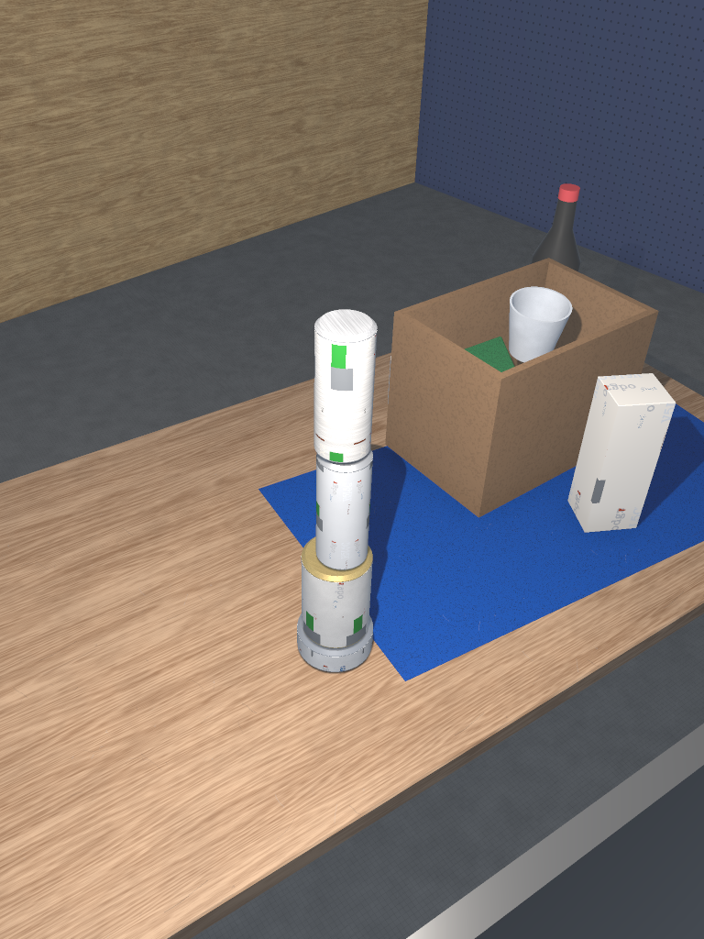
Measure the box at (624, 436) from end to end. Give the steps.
Physical span: about 21.4 cm
Opposite edges: (602, 530), (640, 374)
Apparent span = sqrt((640 - 602)^2 + (530 - 374)^2) = 161 px
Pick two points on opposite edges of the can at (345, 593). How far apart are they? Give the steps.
Physical span: about 7.1 cm
Opposite edges: (302, 591), (370, 595)
Apparent span = sqrt((370 - 302)^2 + (595 - 591)^2) = 68 px
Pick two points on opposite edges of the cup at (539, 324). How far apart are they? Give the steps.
Physical span: about 7.3 cm
Opposite edges: (510, 324), (565, 324)
Apparent span = 565 - 510 = 55 px
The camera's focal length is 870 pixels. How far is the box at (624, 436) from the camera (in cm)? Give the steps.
Depth = focal length * physical span / apparent span = 870 * 21.4 / 161 = 115.6 cm
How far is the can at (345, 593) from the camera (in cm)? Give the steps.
Depth = focal length * physical span / apparent span = 870 * 7.1 / 68 = 90.8 cm
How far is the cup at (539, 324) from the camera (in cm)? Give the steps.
Depth = focal length * physical span / apparent span = 870 * 7.3 / 55 = 115.5 cm
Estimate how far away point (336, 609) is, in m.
0.89
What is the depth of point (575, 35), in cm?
357.1
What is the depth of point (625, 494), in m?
1.11
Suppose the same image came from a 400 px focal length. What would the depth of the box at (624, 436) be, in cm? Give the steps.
Depth = focal length * physical span / apparent span = 400 * 21.4 / 161 = 53.2 cm
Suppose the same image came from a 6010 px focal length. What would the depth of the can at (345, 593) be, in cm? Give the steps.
Depth = focal length * physical span / apparent span = 6010 * 7.1 / 68 = 627.5 cm
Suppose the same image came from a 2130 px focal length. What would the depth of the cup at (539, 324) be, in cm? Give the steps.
Depth = focal length * physical span / apparent span = 2130 * 7.3 / 55 = 282.7 cm
